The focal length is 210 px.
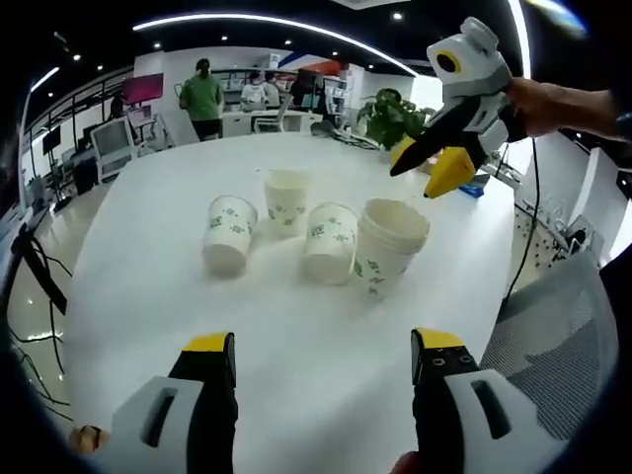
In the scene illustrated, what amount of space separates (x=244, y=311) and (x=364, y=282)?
0.14 metres

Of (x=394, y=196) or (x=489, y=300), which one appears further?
(x=394, y=196)

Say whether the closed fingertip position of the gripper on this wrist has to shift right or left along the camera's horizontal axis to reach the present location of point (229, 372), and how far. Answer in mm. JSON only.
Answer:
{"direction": "left", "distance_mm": 38}

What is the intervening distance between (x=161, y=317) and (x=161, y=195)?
35.1cm

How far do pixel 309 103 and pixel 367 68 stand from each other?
140.13 inches

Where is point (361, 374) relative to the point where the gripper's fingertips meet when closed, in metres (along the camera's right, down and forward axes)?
(0.041, 0.080, 0.040)

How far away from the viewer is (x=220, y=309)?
0.661 ft

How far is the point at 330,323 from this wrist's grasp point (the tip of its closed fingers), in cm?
9.5

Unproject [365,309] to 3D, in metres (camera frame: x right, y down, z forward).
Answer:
(0.052, 0.084, 0.228)

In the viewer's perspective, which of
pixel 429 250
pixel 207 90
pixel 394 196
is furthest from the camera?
pixel 207 90

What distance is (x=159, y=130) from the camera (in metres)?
2.71

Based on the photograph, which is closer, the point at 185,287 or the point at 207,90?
the point at 185,287

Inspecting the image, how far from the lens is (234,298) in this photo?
0.710 ft

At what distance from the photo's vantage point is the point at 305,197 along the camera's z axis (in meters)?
0.29

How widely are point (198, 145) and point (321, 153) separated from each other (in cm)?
58.0

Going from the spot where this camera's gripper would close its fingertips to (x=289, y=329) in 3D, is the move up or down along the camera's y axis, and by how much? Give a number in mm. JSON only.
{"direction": "down", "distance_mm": 44}

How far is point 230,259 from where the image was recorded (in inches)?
8.87

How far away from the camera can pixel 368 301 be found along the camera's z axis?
0.780ft

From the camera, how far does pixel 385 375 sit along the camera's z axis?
0.535ft

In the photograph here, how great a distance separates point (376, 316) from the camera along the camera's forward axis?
0.726 ft

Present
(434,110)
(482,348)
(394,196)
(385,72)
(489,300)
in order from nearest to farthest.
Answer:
(482,348) < (489,300) < (394,196) < (434,110) < (385,72)

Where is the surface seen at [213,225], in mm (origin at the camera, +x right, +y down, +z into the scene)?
(-126, -13, 222)

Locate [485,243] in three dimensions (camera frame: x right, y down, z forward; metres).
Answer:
(0.390, 0.016, 0.384)

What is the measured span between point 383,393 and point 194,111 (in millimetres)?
2531

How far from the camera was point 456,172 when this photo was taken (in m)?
0.13

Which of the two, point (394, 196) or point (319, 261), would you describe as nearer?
point (319, 261)

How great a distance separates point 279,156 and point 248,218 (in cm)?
47.6
